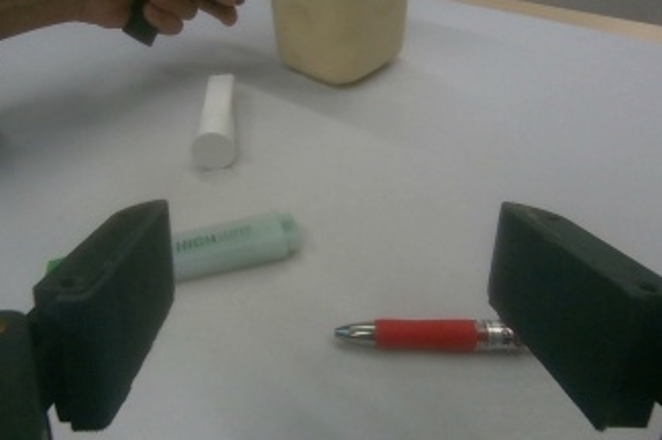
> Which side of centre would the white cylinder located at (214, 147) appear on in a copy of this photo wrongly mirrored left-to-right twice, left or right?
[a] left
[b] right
[a] left
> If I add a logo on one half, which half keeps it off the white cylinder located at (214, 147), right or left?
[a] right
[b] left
[a] right
